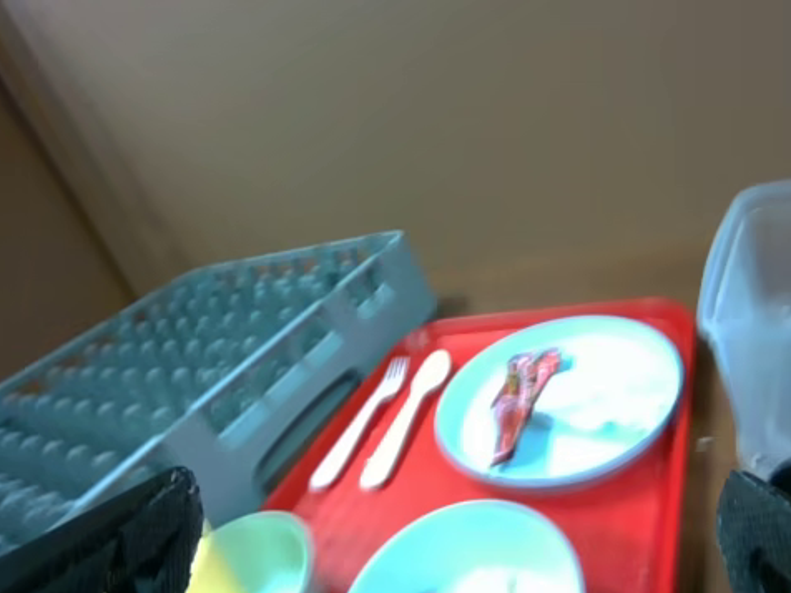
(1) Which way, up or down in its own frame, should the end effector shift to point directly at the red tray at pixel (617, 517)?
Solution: down
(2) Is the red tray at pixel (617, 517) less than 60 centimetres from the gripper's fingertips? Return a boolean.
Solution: true
